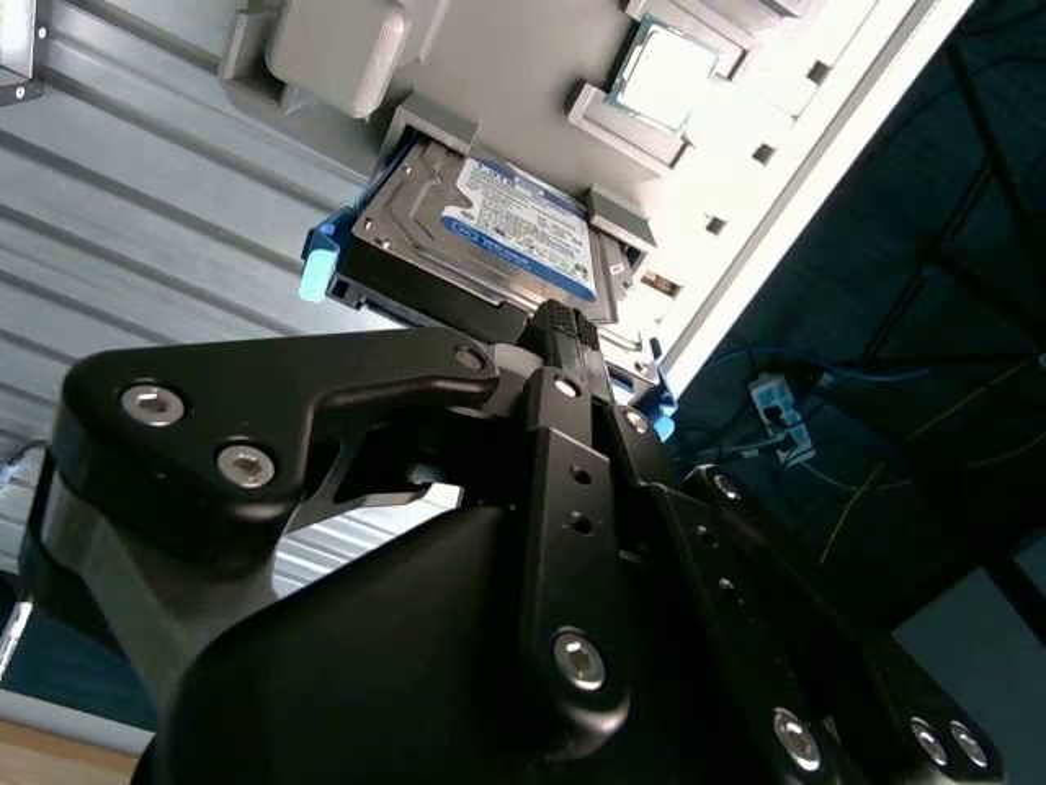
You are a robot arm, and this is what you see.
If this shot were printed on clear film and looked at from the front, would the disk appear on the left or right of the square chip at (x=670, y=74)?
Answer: Left.
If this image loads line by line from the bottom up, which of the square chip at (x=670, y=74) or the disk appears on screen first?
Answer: The disk.
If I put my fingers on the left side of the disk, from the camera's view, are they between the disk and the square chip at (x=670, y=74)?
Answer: No.
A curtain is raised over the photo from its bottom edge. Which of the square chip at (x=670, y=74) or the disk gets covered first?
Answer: The disk.
